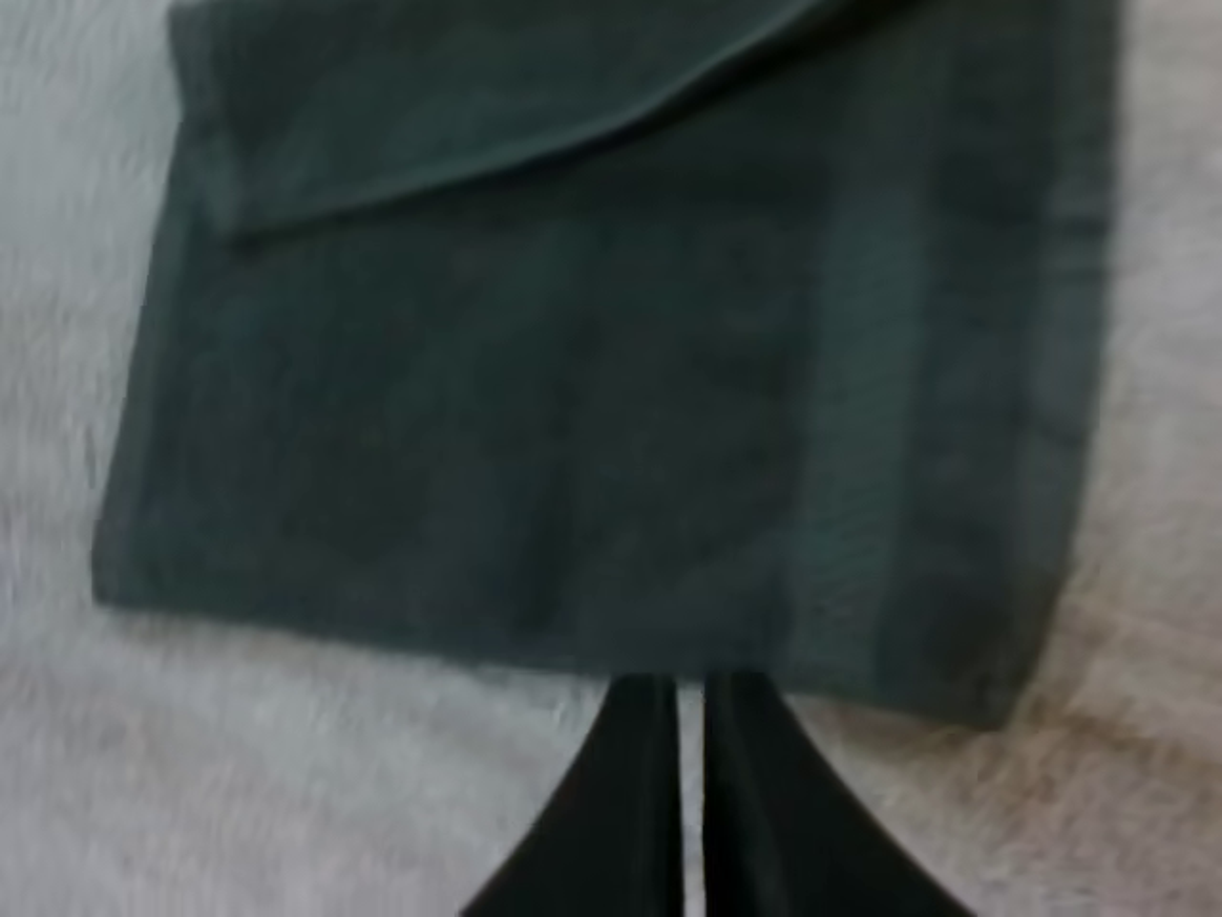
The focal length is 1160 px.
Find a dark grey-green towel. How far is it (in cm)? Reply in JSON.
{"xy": [625, 335], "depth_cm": 32.0}
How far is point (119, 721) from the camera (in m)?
0.337
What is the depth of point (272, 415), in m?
0.341
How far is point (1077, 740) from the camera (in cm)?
28.2
